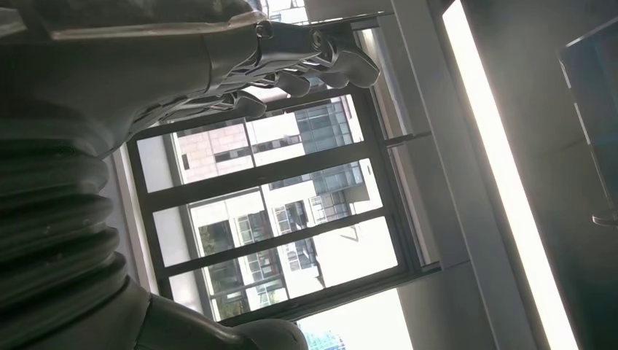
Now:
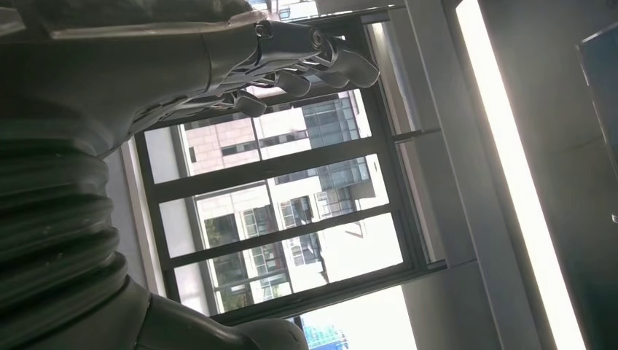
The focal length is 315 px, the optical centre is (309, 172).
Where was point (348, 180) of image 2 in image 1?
[342, 184]
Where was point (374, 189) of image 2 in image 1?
[368, 193]
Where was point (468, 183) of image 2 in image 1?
[460, 185]
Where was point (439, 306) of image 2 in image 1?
[435, 308]
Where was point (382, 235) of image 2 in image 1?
[377, 238]
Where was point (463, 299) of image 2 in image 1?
[458, 300]
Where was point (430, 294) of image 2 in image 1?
[425, 296]
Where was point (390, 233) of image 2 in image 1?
[385, 237]
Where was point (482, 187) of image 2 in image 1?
[473, 189]
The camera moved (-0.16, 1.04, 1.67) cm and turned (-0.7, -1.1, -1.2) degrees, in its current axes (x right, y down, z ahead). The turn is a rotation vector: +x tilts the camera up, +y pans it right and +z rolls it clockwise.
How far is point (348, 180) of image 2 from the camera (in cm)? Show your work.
In image 1: (342, 184)
Lens distortion: small
Corrected for the turn = (342, 184) rotated by (0.7, 1.1, 1.2) degrees = (348, 181)
Disparity in y = 181 − 180 = 1 px, too small to triangulate
Estimated depth ≈ 274.3 cm
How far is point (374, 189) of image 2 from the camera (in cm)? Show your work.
In image 1: (368, 193)
Lens distortion: small
Corrected for the turn = (368, 193) rotated by (0.7, 1.1, 1.2) degrees = (374, 191)
Disparity in y = 191 − 189 = 2 px, too small to triangulate
Estimated depth ≈ 275.2 cm
